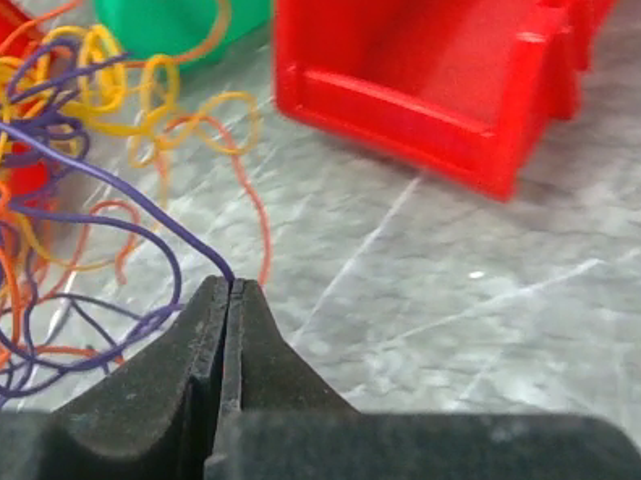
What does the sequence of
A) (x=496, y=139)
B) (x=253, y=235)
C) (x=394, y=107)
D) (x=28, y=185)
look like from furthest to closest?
(x=28, y=185) → (x=253, y=235) → (x=394, y=107) → (x=496, y=139)

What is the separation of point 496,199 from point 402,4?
0.122 metres

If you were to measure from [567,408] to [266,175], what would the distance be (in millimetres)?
175

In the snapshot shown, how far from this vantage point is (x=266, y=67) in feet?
1.264

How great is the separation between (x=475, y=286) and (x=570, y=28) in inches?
4.28

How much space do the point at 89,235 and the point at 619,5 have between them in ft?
0.951

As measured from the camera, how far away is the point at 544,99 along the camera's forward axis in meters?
0.288

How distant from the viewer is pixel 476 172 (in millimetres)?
279

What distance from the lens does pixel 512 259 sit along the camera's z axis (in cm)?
29.8

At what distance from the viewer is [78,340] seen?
359 mm

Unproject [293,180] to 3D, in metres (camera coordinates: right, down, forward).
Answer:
(-0.014, -0.030, 0.351)

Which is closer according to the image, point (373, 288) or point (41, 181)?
point (373, 288)

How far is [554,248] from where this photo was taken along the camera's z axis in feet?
0.964

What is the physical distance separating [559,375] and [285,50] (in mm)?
175

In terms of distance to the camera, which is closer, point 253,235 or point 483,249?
point 483,249

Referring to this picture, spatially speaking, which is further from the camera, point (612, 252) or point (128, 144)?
point (128, 144)

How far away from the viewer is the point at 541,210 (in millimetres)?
301

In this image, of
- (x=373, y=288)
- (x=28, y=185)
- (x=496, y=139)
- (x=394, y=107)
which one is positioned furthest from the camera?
(x=28, y=185)

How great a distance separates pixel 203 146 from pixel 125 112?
0.212 ft

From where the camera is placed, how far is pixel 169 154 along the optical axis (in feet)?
1.265

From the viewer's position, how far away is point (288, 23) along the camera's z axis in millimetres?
304

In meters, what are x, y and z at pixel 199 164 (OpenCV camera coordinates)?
(-0.066, -0.041, 0.375)

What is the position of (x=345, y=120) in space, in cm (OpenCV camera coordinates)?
(1.0, -5.3, 31.2)
